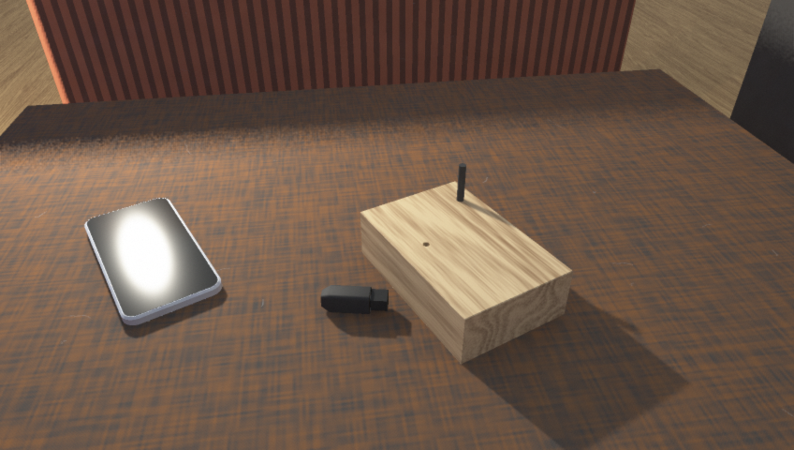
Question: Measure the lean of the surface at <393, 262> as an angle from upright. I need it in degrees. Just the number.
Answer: 0

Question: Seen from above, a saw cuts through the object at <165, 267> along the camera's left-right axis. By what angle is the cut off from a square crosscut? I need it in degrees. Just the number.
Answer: 34

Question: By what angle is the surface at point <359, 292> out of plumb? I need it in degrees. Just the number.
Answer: 89

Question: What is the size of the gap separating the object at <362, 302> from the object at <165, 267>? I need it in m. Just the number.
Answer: 0.08

